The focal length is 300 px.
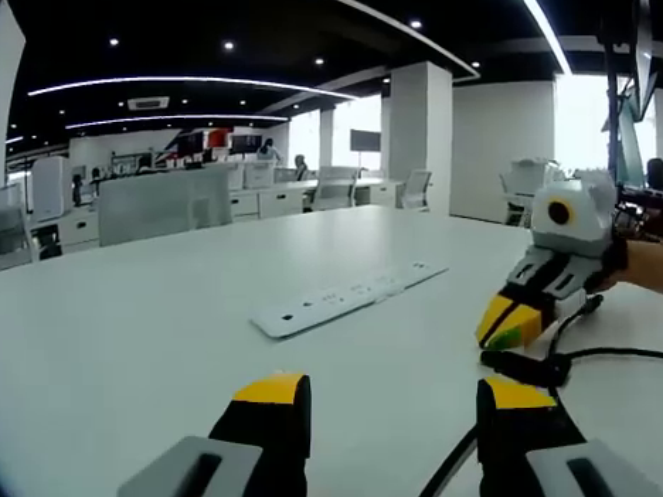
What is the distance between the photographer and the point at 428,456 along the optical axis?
13.0 centimetres

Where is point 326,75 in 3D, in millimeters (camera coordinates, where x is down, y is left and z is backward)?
(-3207, 218, -4957)

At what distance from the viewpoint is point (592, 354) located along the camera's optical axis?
168 mm

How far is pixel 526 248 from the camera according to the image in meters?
0.513

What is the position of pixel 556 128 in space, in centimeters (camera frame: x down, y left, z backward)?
(-185.6, -334.3, -333.7)

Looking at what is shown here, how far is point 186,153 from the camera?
4296 millimetres

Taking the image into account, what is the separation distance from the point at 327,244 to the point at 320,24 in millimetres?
3746

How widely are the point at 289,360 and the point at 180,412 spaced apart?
10.1 cm

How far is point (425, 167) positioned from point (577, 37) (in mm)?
2853

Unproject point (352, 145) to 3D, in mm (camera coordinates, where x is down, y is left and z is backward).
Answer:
(-1586, -283, -4418)

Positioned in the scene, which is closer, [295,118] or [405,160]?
[405,160]

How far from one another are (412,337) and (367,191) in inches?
108.36

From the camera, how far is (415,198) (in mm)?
3346

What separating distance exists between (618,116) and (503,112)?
4460 mm

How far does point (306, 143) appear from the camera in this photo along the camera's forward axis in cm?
633.8

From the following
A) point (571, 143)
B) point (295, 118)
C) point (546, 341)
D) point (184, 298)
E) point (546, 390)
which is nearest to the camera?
point (546, 390)

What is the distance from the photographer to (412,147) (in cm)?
403.7

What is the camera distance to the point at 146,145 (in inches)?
223.01

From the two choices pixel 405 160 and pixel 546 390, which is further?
pixel 405 160

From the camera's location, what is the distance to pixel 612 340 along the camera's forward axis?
0.598 ft

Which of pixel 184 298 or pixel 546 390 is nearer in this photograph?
pixel 546 390

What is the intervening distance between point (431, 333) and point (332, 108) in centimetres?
662.1

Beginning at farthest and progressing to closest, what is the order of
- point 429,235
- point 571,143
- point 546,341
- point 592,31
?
point 571,143, point 592,31, point 429,235, point 546,341
